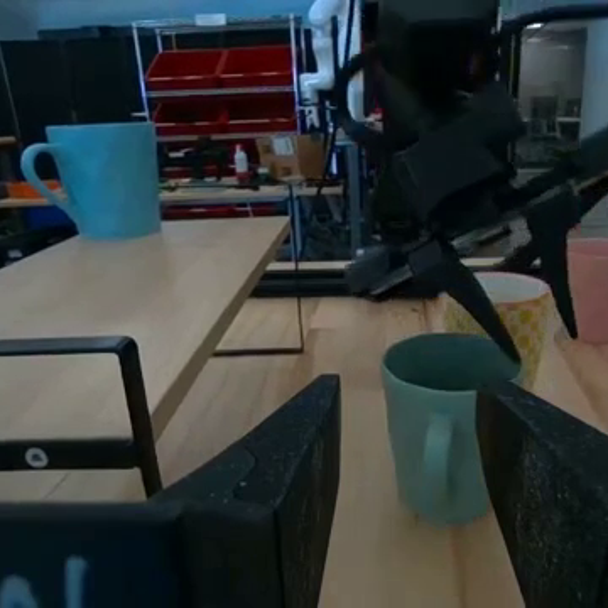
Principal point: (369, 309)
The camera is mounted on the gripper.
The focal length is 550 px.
Estimate the camera-relative 3D coordinates of the handle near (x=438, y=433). Units: m. Axes: x right, y down, z forward.
Answer: (0.036, 0.065, 0.286)
Suppose the fingertips of the gripper sit at the origin. Along the camera axes, x right, y down, z forward, where is the pale green mug, in m?
Answer: (0.036, 0.017, 0.236)
